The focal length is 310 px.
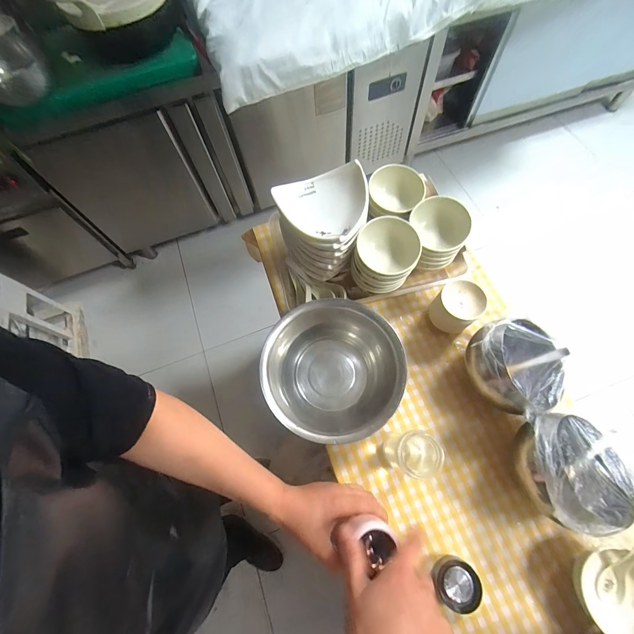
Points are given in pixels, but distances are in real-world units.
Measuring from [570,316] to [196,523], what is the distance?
1.784 meters

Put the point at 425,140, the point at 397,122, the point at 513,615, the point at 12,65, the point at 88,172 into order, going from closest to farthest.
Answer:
1. the point at 513,615
2. the point at 12,65
3. the point at 88,172
4. the point at 397,122
5. the point at 425,140

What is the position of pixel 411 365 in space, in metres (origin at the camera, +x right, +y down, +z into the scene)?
(0.209, 0.106, 0.679)

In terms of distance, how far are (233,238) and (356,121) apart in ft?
2.731

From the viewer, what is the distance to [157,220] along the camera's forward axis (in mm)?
1386

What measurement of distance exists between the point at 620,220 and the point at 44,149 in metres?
2.822

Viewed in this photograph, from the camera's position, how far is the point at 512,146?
1.812 meters

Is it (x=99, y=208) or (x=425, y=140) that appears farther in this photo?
(x=425, y=140)

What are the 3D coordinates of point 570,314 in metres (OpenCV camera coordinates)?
(1.243, -0.012, 1.512)

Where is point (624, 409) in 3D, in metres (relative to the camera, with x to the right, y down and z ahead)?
(1.259, 0.380, 1.261)

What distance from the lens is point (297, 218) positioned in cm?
64.9

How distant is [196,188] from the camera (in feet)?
4.311

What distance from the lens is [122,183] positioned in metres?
1.175

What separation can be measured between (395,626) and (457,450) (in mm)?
396

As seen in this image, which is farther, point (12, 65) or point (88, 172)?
point (88, 172)

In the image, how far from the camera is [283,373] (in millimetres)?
607

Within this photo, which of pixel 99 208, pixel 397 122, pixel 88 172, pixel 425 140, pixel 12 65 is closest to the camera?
pixel 12 65

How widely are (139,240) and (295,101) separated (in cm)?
96.4

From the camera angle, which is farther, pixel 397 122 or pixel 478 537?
pixel 397 122

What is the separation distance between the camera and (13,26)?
41.00 inches

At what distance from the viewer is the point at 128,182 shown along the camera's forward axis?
117.1 centimetres

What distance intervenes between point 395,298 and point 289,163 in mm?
1072

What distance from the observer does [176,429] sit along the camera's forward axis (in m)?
0.379
